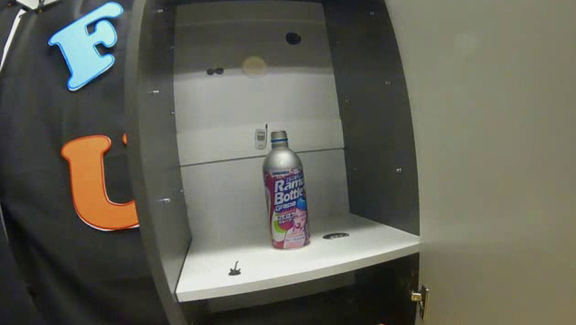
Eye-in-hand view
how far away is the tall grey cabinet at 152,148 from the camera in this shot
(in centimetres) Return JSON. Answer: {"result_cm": 32.8}
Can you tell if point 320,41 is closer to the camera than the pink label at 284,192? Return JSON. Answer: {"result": false}
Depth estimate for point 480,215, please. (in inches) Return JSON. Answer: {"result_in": 10.7}
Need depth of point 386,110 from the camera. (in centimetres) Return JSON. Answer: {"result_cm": 44.7}
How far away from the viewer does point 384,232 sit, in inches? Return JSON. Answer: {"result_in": 16.9}
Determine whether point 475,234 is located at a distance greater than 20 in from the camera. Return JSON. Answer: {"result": false}
